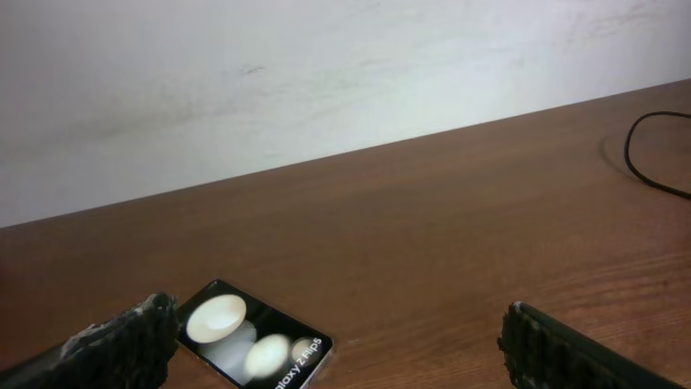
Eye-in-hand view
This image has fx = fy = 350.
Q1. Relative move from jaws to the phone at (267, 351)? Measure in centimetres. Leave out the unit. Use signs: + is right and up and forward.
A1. (-6.4, -16.9, 13.0)

